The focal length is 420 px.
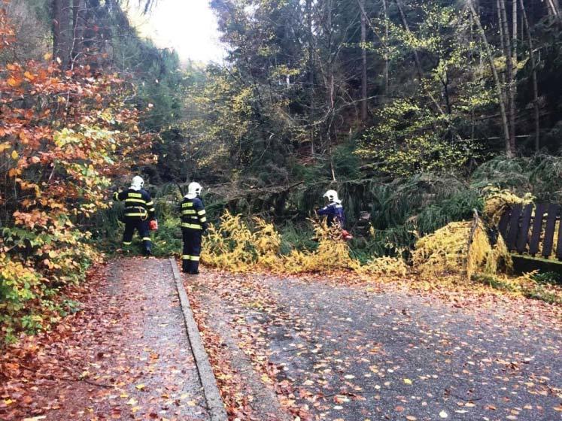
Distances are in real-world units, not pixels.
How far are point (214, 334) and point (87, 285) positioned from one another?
327 cm

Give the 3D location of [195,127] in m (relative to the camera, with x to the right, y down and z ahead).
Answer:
(-4.39, -4.26, 21.31)

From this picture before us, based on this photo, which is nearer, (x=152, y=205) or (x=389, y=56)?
(x=152, y=205)

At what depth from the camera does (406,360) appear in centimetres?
463

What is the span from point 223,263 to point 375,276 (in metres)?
3.74

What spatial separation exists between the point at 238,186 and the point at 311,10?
415 inches

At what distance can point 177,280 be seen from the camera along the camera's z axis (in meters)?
7.90

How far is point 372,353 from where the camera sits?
4828 millimetres

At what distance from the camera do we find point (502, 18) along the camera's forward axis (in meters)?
14.3

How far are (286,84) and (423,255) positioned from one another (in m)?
14.4

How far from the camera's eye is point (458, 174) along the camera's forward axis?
12445mm

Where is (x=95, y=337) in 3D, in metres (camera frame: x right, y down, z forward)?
(-2.25, 1.54, 5.05)

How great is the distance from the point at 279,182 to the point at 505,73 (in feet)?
31.2

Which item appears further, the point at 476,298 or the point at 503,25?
the point at 503,25

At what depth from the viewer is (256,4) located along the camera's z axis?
20500 mm

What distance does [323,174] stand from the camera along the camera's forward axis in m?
13.6

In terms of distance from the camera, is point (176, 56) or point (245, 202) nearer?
point (245, 202)

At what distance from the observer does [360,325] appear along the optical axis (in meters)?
5.86

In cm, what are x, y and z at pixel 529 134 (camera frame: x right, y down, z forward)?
(881, -268, 1477)

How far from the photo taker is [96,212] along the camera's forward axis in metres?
10.9

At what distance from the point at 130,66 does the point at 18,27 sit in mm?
7718

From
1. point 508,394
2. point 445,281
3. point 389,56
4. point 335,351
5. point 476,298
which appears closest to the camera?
point 508,394

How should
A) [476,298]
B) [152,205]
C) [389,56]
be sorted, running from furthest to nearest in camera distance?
[389,56] > [152,205] > [476,298]
